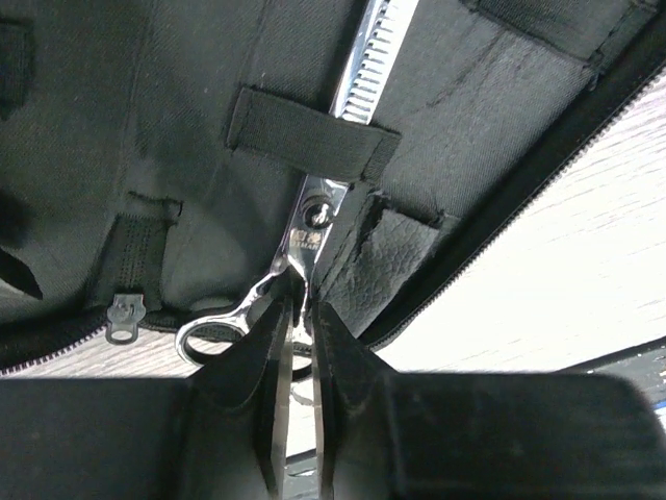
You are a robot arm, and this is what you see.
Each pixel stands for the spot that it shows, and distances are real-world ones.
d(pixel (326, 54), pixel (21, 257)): 96 mm.
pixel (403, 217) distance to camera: 128 mm.
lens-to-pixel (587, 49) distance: 110 mm.
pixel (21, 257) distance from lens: 116 mm.
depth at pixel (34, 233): 113 mm.
